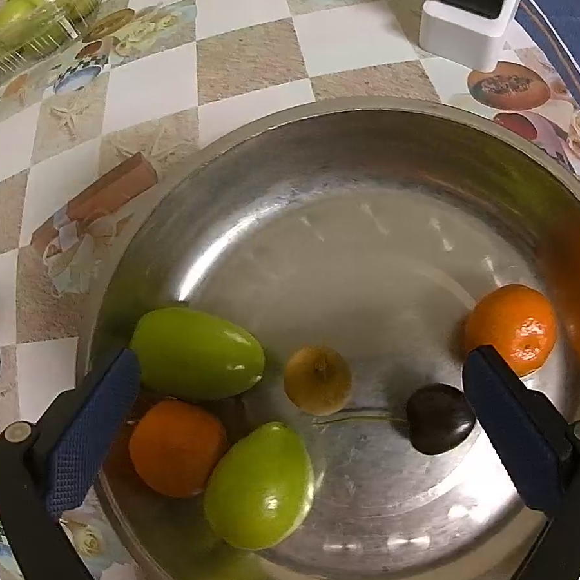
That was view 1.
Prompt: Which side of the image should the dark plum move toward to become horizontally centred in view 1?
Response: left

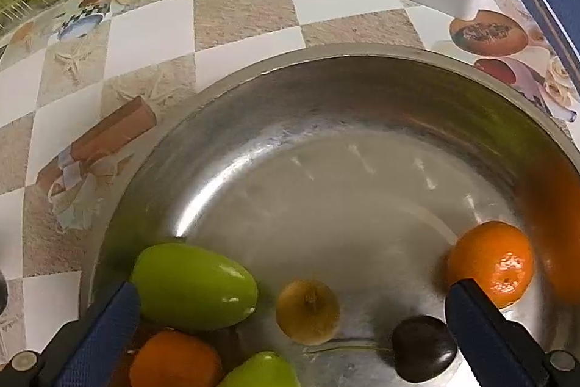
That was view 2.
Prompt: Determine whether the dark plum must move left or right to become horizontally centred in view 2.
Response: left

